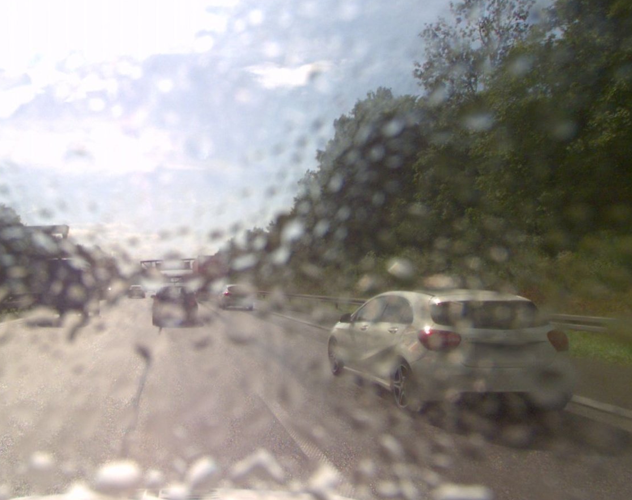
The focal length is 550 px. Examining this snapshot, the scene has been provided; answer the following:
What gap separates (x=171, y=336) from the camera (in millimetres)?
15540

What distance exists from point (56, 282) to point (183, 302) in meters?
5.36

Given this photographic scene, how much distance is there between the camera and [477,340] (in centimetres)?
603

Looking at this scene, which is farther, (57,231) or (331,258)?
(331,258)

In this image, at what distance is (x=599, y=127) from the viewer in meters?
23.2

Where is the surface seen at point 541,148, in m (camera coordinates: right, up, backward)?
(8.73, 4.03, -26.41)

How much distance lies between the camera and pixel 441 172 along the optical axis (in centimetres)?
3587

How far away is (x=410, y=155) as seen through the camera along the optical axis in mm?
48448

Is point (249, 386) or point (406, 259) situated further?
point (406, 259)

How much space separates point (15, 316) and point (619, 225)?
84.1ft

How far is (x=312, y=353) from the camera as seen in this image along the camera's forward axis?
39.4 ft

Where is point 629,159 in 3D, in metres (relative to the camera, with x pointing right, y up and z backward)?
(10.03, 2.93, -22.47)

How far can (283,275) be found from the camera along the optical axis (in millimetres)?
68002

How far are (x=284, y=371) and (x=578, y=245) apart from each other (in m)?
17.4

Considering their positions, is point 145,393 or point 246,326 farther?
point 246,326

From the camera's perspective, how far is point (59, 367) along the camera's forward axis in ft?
31.0

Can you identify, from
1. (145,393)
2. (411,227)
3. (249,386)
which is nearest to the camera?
(145,393)

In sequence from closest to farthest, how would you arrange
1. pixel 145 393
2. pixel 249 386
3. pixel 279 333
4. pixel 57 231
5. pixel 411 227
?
pixel 145 393 < pixel 249 386 < pixel 279 333 < pixel 411 227 < pixel 57 231

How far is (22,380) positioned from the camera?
7743 mm

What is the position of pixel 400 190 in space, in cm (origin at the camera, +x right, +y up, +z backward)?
(535, 411, -4252)

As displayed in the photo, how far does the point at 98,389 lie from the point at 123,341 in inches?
262

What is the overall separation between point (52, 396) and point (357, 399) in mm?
4033

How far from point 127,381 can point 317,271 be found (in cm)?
4960
